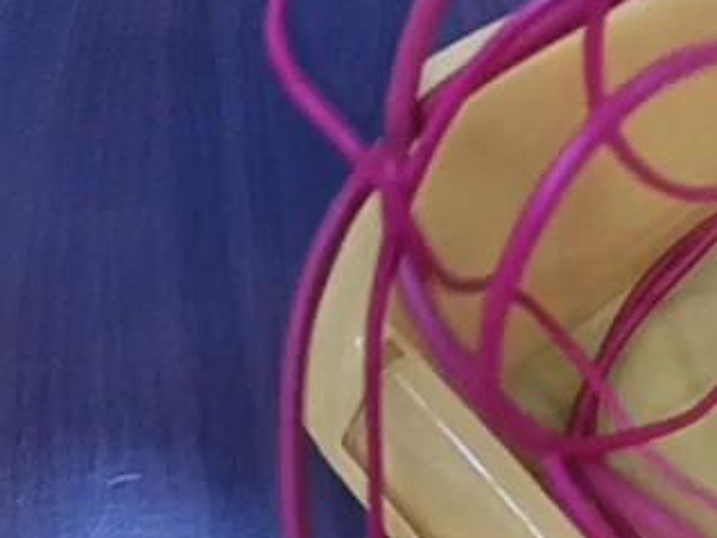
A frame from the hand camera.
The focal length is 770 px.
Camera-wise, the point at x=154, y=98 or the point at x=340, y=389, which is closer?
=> the point at x=340, y=389
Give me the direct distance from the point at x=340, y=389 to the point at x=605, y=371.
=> 58 mm
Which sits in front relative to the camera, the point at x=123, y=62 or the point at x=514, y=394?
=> the point at x=514, y=394
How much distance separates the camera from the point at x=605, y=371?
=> 144 mm
